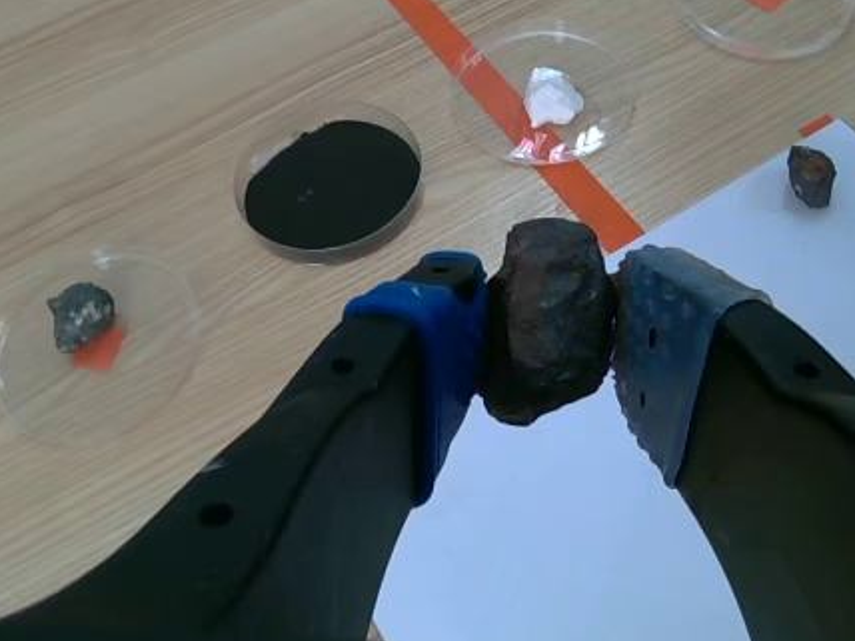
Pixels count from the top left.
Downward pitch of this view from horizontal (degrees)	61
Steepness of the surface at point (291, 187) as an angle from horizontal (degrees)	3
